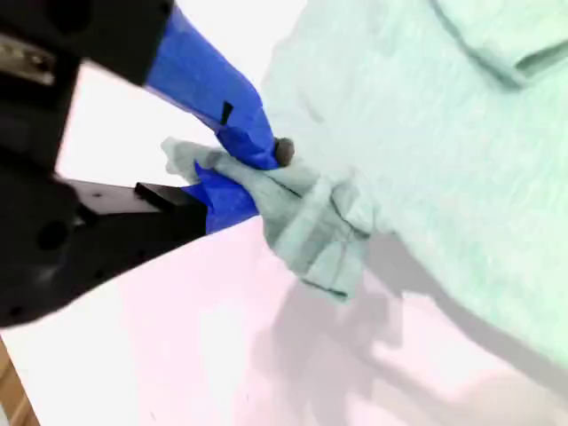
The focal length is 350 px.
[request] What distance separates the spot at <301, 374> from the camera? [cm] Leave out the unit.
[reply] 14.3
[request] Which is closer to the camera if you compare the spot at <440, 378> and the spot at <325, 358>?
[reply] spot at <440, 378>
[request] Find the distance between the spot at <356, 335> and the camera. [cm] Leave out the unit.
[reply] 13.1
